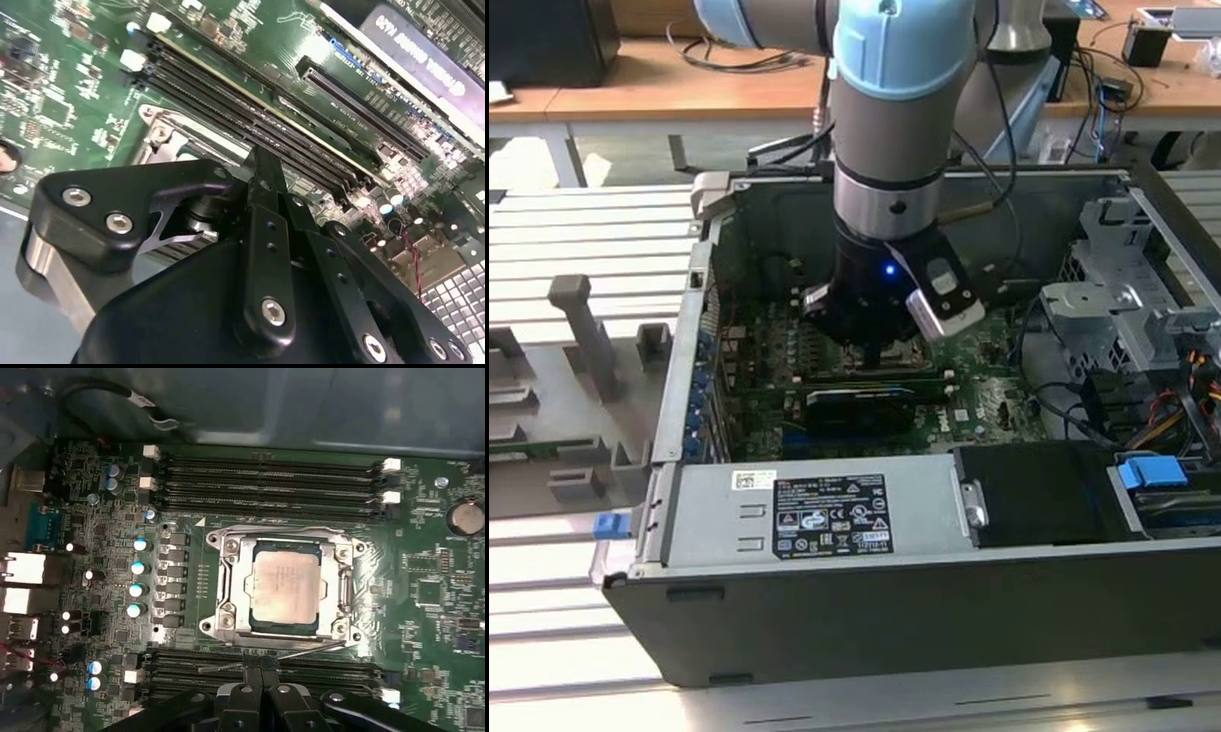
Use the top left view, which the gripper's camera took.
<question>Where along the depth axis is the green motherboard at (68, 92), counting from the camera in inches?</question>
<answer>6.5 in.</answer>
<question>Which is farther away in this picture, the surface at (396, 40) or the surface at (298, 81)?</question>
<answer>The surface at (298, 81).</answer>
<question>distance from camera to the surface at (319, 269) in inches?</question>
<answer>3.4 in.</answer>
<question>need distance the surface at (464, 129) to the green motherboard at (68, 92)
Report lengths in inches.</question>
<answer>7.3 in.</answer>
<question>How far away from the viewer does the surface at (464, 129) sit in inches?</question>
<answer>3.7 in.</answer>
<question>Camera distance of the surface at (439, 89) in inches?</question>
<answer>3.5 in.</answer>
<question>Figure out whether the surface at (61, 17) or the surface at (245, 274) is nearer the camera.</question>
<answer>The surface at (245, 274).</answer>
<question>Distance between the surface at (396, 40) and the surface at (319, 269) please
Report lengths in inches.</question>
<answer>2.7 in.</answer>
